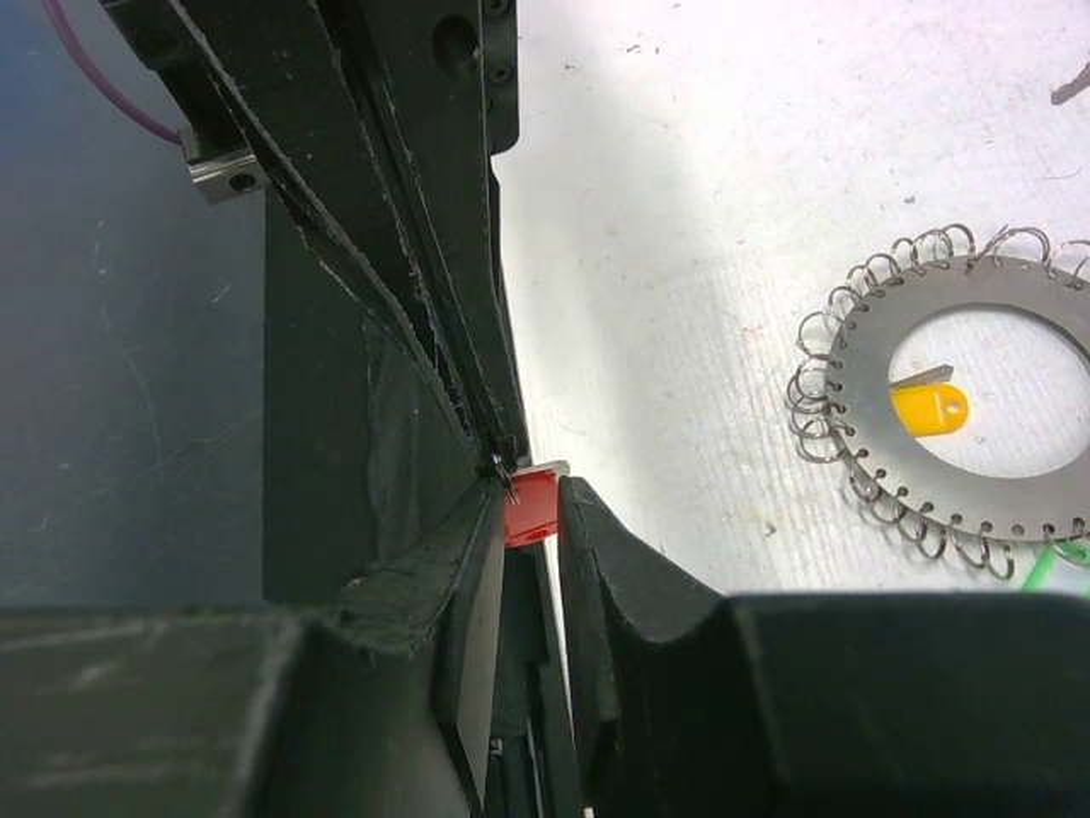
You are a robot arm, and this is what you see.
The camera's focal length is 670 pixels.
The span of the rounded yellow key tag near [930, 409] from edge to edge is 3.1 cm.
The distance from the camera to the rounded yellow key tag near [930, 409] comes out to 30.3 cm.
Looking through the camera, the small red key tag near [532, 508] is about 14.7 cm away.
